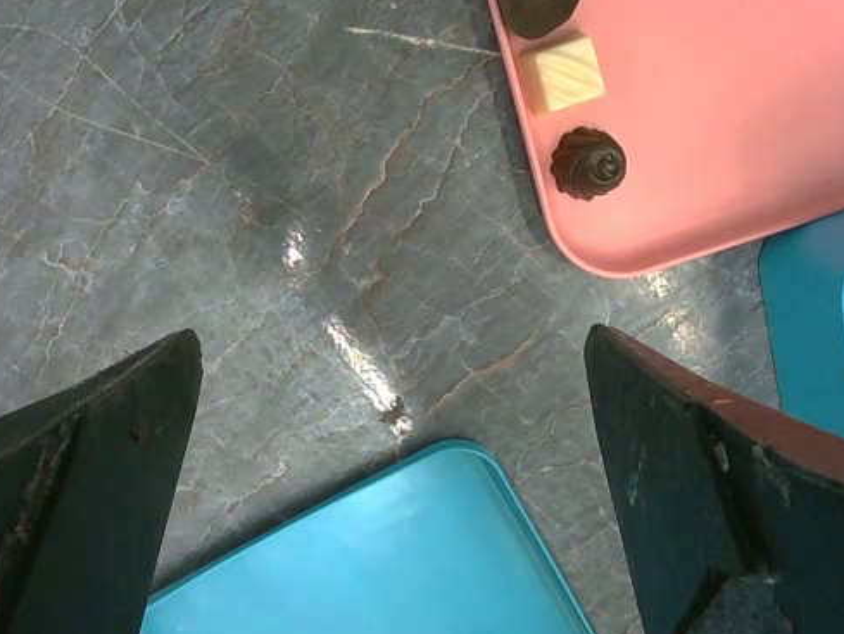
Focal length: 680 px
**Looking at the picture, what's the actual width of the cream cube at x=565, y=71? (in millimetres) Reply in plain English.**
The cream cube at x=565, y=71: about 26 millimeters.

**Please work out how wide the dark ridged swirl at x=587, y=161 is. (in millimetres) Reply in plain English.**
About 27 millimeters, judging by the image.

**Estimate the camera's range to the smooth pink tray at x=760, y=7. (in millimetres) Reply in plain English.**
Maybe 271 millimeters.

